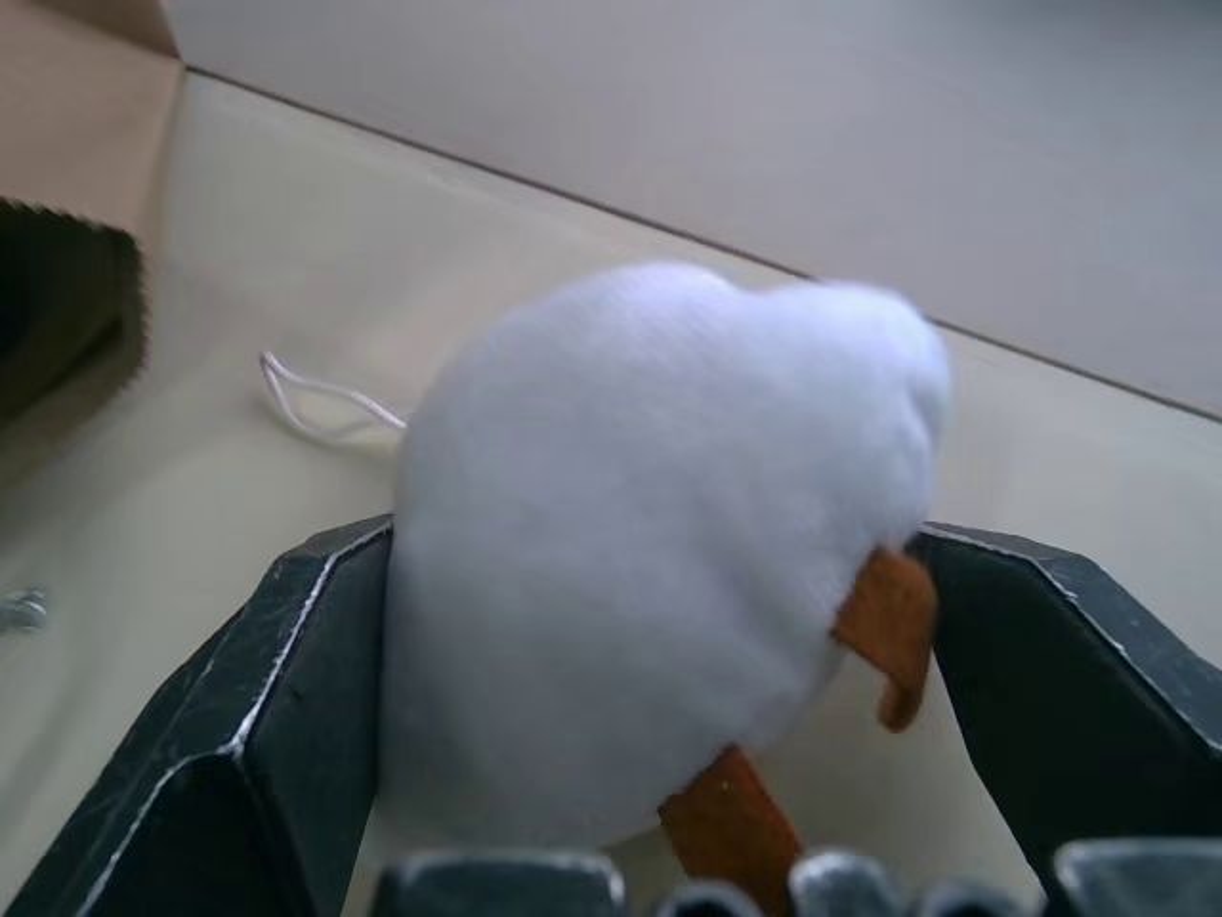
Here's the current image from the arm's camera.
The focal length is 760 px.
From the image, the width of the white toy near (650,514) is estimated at 5.1 cm.
